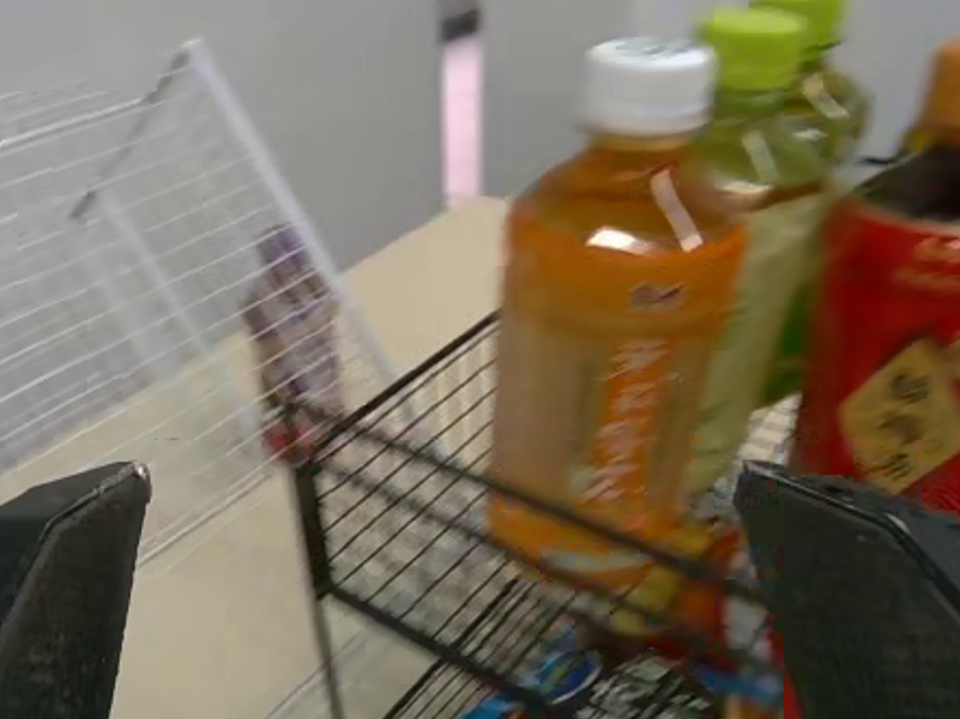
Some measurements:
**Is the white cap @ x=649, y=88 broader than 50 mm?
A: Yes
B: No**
B

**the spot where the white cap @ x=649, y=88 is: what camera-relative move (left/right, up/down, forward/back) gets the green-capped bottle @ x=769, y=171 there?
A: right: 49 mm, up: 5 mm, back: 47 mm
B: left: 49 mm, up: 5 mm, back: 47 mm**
B

